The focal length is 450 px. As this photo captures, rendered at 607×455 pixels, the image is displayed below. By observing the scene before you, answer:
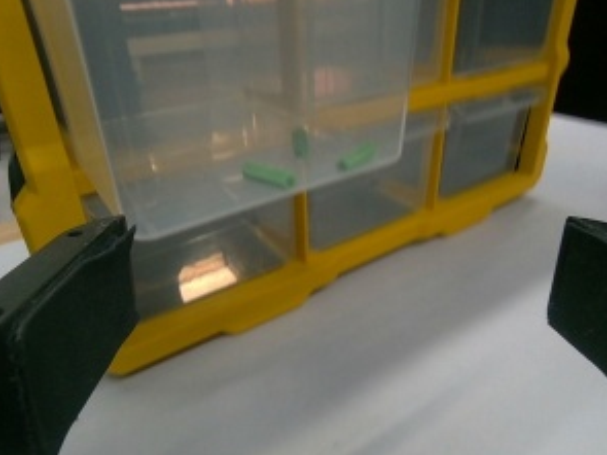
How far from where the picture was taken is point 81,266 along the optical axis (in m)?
0.07

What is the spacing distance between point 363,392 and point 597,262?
0.552ft

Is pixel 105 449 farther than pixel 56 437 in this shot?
Yes

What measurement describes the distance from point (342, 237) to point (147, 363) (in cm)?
14.9

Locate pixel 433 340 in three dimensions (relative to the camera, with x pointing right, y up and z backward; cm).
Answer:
(7.6, -6.6, -26.3)

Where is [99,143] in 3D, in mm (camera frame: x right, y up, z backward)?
(-65, 27, -141)

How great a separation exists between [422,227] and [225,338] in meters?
0.17

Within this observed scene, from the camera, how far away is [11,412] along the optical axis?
0.06 m

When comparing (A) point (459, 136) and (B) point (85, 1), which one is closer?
(B) point (85, 1)

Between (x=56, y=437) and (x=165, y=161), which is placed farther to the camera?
(x=165, y=161)

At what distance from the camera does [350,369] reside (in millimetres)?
245

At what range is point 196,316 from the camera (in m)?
0.25

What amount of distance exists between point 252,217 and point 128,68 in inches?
5.26

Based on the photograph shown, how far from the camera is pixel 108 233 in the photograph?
85 millimetres

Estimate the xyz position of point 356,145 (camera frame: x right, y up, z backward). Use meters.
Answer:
(0.021, 0.032, -0.177)

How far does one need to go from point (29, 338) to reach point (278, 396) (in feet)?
0.61

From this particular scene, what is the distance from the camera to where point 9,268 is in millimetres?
346

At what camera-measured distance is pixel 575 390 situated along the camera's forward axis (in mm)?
230

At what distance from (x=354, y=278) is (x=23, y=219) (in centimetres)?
20.9

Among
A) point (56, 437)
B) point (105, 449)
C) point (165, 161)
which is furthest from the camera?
point (105, 449)

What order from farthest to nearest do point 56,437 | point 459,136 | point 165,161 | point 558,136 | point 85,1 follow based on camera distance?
1. point 558,136
2. point 459,136
3. point 165,161
4. point 85,1
5. point 56,437

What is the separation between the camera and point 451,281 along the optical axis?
314mm

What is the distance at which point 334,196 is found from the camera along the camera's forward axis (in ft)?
0.96
